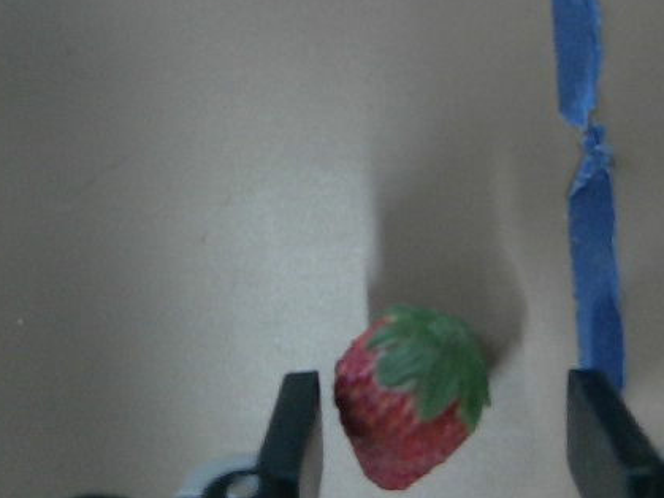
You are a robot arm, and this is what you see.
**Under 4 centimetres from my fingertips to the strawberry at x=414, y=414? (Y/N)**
Y.

